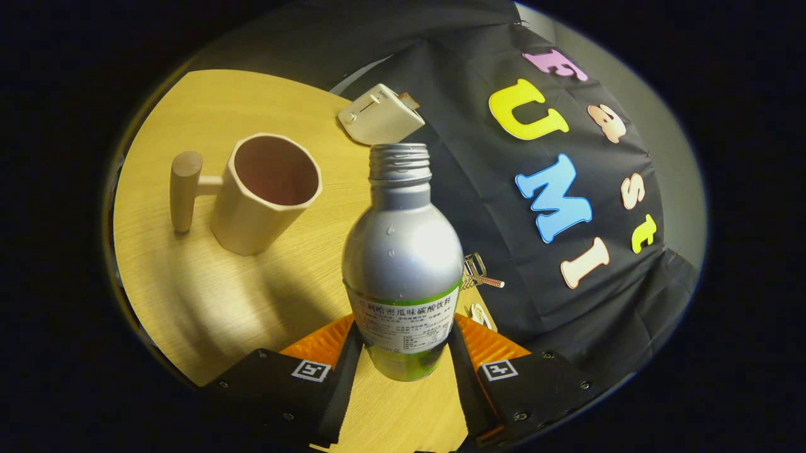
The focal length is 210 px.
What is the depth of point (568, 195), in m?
0.608
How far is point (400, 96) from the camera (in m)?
0.436
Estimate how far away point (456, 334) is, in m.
0.112
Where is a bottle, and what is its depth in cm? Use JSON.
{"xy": [401, 258], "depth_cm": 7.8}
